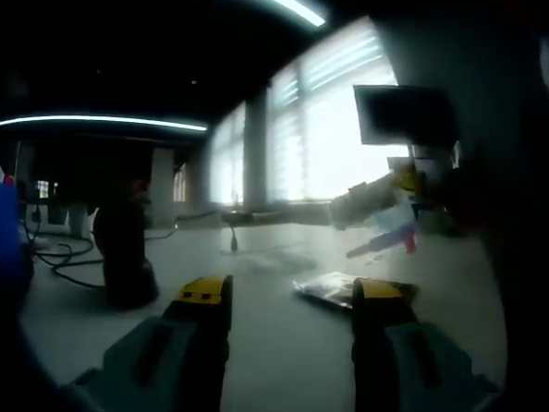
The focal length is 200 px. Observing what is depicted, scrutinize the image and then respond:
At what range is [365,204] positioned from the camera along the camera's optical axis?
0.317 metres

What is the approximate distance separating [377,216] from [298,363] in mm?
264

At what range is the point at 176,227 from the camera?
3.466 ft

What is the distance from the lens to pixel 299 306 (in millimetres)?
255

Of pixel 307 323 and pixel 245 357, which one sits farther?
pixel 307 323

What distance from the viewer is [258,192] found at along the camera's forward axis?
256.3 cm

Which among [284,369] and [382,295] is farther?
[284,369]

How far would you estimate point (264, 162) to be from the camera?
2.448 m

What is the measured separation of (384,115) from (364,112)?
11.2 cm

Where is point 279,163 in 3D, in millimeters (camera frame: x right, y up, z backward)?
(55, 489, -2199)

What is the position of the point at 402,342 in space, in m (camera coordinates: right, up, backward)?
(0.046, -0.051, -0.048)

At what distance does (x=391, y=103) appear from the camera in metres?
0.784

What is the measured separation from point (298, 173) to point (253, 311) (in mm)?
1787

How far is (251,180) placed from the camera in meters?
2.706

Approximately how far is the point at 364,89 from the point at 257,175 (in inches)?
74.93

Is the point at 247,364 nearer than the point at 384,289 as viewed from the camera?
No

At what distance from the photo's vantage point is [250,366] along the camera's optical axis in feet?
0.441
